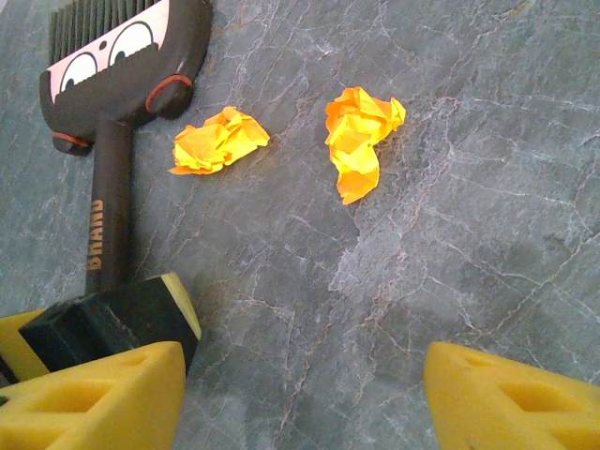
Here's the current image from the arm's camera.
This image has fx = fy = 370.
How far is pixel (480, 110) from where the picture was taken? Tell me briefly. 5.7 inches or so.
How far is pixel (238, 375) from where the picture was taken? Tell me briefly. 7.1 inches or so.
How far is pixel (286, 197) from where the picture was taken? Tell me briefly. 7.1 inches or so.
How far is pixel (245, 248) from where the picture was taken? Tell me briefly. 7.4 inches or so.
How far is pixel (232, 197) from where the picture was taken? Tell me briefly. 7.7 inches or so.
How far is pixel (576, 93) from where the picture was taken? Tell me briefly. 5.2 inches or so.
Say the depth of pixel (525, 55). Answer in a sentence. It's 5.5 inches away.
